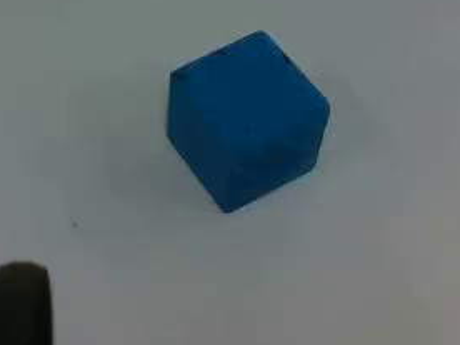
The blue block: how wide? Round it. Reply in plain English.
Side to side, the width of the blue block is about 3 inches.

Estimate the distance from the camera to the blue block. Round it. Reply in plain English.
From the viewpoint of this photo, the blue block is 16 inches away.

